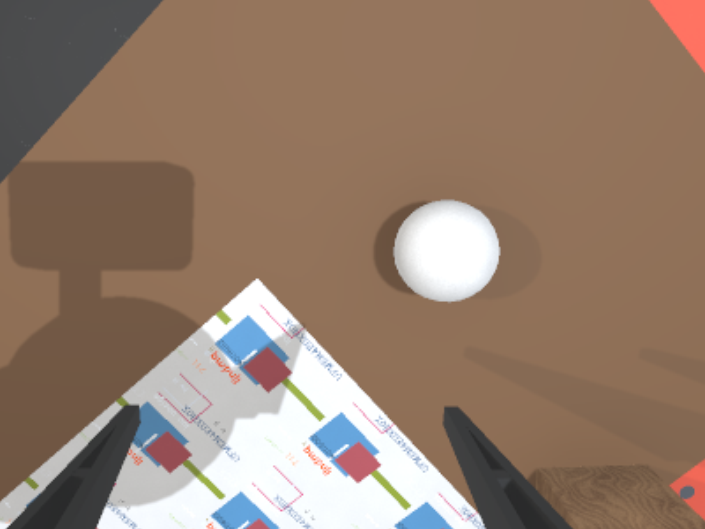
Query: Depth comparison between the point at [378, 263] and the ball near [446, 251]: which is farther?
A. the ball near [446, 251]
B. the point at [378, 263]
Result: B
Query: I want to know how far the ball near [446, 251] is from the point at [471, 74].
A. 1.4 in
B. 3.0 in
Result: B
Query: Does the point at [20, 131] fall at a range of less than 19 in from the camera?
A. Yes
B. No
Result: B
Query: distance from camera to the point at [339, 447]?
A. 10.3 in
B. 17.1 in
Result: A
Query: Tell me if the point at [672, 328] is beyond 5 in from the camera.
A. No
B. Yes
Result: B
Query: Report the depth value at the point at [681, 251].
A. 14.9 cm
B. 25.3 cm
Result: B
